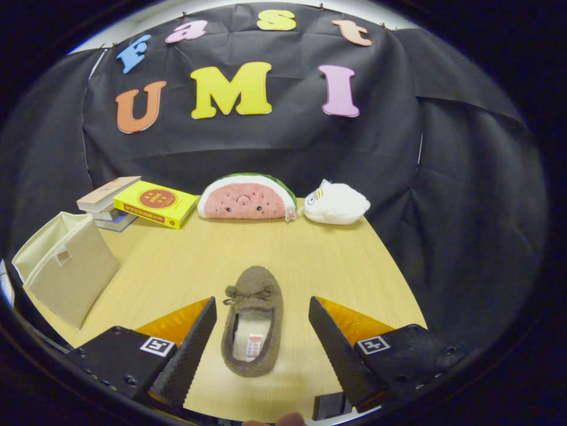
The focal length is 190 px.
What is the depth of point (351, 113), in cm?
64.3
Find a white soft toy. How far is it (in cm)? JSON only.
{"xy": [335, 204], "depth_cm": 50.0}
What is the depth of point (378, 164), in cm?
74.8
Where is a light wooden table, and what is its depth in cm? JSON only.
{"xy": [333, 266], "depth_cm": 38.5}
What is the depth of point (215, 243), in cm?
47.4
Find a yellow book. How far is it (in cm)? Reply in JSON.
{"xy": [156, 203], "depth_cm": 54.4}
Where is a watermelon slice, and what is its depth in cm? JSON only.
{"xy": [247, 199], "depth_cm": 53.9}
